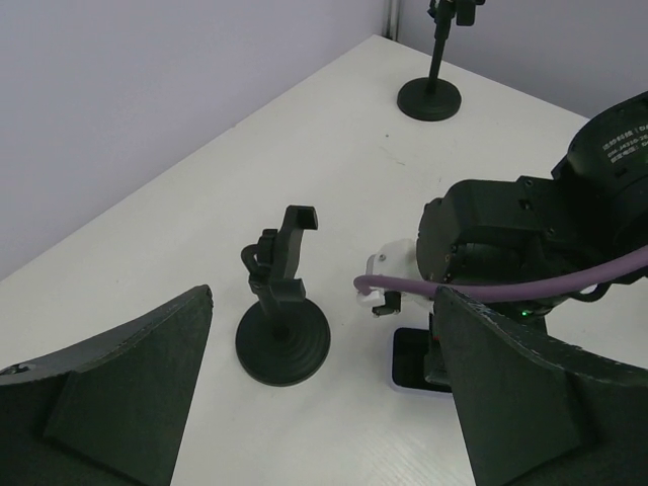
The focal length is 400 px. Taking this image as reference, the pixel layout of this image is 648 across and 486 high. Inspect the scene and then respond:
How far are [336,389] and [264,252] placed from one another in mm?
214

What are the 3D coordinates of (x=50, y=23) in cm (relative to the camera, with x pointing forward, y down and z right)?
(44.1, -25.3, -31.0)

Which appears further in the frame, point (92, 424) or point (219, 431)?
point (219, 431)

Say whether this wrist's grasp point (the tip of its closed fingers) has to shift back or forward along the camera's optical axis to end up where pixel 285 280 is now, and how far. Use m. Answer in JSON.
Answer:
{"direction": "forward", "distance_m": 0.134}

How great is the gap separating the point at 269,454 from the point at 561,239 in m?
0.343

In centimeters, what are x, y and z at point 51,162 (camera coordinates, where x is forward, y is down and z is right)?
(51.9, -11.5, -36.4)

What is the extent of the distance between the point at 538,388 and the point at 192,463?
1.383ft

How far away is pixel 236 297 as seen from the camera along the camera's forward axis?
51.3 centimetres

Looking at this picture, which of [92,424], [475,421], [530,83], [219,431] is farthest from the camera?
[530,83]

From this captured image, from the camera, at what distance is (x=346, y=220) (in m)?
0.574

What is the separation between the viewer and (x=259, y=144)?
679 mm

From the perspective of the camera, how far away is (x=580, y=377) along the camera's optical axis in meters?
0.065

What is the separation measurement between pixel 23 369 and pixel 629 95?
2.817 ft

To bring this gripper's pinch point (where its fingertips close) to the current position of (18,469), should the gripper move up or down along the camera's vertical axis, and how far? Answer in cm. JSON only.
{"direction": "down", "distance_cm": 1.7}

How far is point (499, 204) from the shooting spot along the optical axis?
0.749ft

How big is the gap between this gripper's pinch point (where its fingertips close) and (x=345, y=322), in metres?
0.344

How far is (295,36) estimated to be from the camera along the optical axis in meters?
0.713

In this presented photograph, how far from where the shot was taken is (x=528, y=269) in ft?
0.745

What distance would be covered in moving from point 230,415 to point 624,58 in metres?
0.787

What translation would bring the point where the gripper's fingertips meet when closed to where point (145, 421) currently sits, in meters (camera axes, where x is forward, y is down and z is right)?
(-0.054, 0.025, -0.042)

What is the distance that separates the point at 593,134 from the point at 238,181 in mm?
505

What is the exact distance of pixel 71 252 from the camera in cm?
56.9

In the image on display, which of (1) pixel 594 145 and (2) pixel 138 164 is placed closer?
(1) pixel 594 145

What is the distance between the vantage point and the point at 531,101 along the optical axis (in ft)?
2.313

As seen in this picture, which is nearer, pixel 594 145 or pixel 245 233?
pixel 594 145

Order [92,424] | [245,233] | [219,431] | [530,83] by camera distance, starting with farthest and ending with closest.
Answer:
1. [530,83]
2. [245,233]
3. [219,431]
4. [92,424]

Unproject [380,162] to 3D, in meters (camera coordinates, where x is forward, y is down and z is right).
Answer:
(0.638, -0.139, 0.087)
